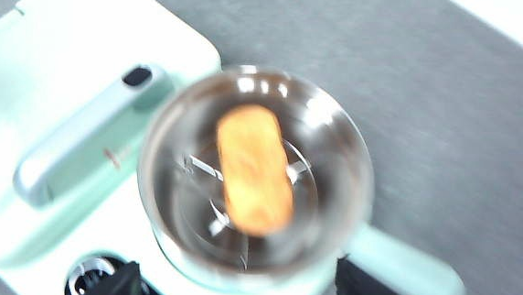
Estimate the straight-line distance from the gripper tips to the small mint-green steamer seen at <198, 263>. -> 12.3 centimetres.
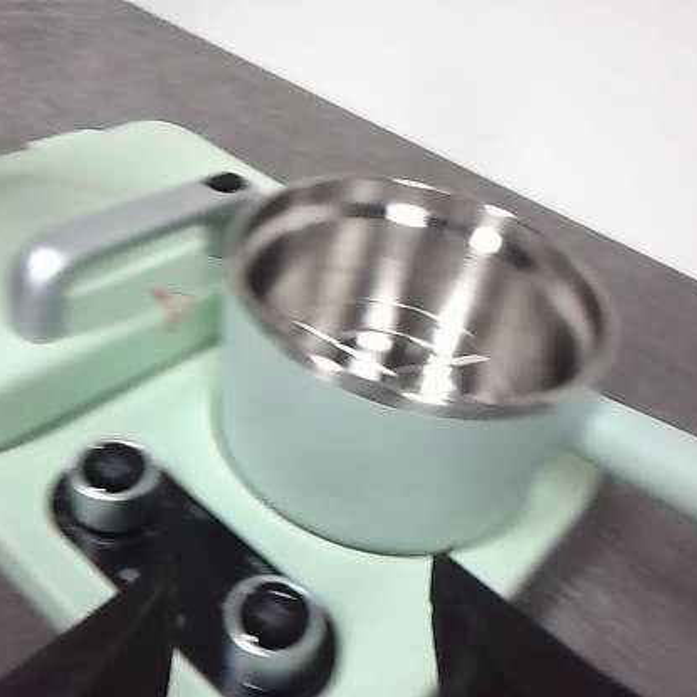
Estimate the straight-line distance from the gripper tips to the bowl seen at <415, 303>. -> 25.7 centimetres.
